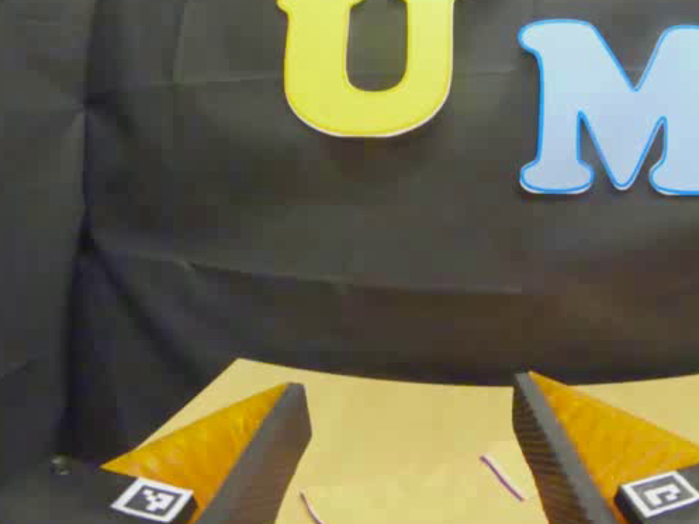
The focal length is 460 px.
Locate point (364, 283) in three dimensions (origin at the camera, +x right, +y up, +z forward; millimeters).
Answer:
(26, -43, 796)

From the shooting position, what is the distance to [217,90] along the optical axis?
80.4 cm

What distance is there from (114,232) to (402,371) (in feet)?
2.328

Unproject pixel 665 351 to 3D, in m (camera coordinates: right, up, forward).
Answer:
(0.562, -0.219, 0.666)

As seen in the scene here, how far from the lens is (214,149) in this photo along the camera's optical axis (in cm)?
82.9

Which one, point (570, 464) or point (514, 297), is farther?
point (514, 297)

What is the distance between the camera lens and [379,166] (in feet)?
2.420

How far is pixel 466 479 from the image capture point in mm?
531

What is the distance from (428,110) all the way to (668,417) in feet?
2.329

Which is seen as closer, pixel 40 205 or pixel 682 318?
pixel 682 318

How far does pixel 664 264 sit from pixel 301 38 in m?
0.791

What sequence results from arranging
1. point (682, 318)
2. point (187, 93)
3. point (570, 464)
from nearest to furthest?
point (570, 464) < point (682, 318) < point (187, 93)

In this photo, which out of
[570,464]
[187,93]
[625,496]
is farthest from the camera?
[187,93]

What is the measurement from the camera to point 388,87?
2.326ft

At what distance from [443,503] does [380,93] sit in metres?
0.713

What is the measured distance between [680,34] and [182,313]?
44.77 inches

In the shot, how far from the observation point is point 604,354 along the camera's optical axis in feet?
2.316

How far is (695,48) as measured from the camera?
48.9 centimetres

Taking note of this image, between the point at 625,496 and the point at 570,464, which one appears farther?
the point at 570,464

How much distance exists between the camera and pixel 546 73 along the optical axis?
60.6cm

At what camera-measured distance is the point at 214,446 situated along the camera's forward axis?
116 mm

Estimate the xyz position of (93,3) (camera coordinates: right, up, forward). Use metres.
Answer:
(-0.683, 0.678, 0.819)

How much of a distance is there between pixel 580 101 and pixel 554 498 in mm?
691
